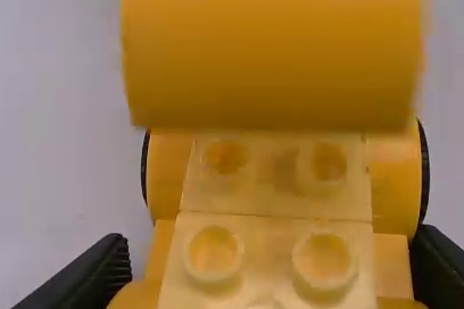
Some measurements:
tool tip to the slightly blurred curved yellow block located at <273, 34> (cm) = 6.3
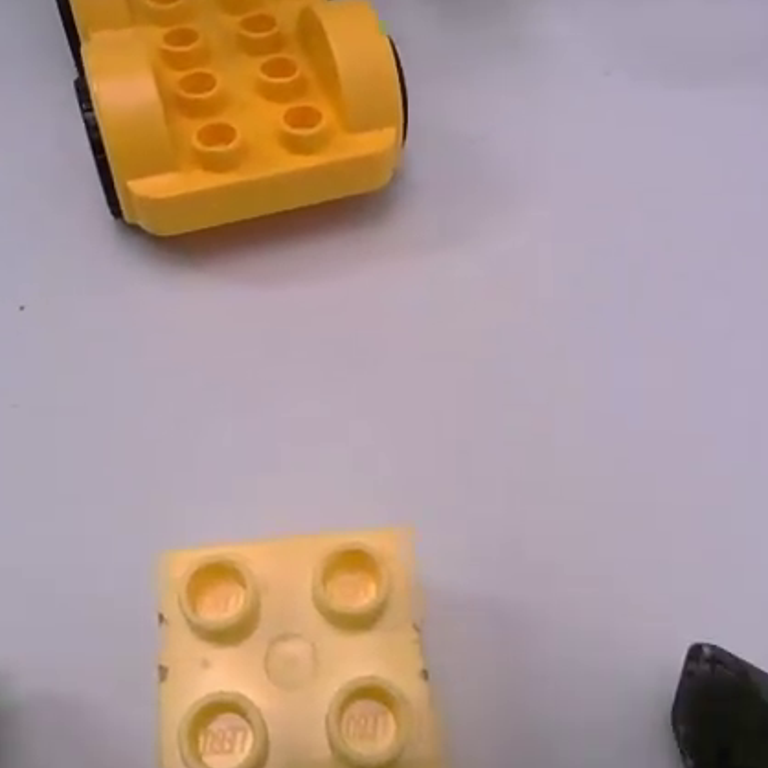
tool tip to the paler four-stud block located at <293, 767> (cm) = 1.7
